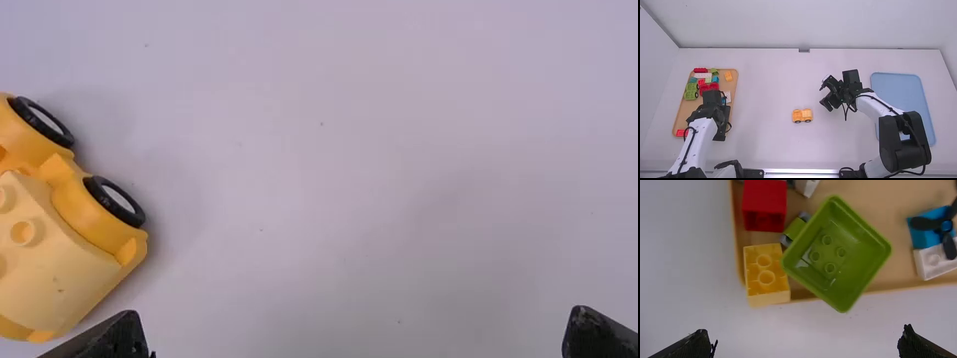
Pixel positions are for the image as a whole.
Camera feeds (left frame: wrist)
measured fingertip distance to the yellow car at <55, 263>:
4.3 inches
